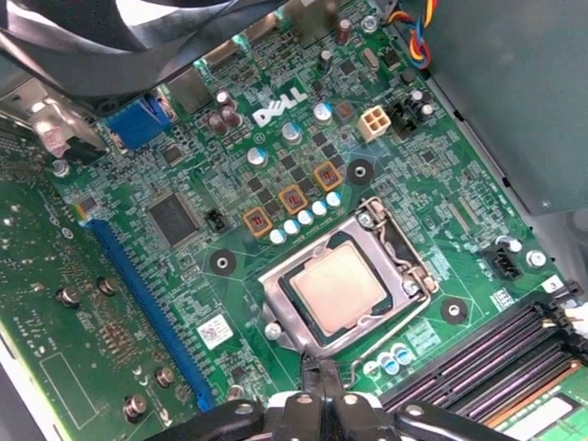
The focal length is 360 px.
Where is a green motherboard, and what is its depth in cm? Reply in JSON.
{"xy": [93, 356], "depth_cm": 10.9}
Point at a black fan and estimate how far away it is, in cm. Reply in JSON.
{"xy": [93, 50], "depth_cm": 10.0}
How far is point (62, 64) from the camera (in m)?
0.093
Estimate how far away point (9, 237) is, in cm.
10.8
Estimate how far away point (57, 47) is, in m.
0.092
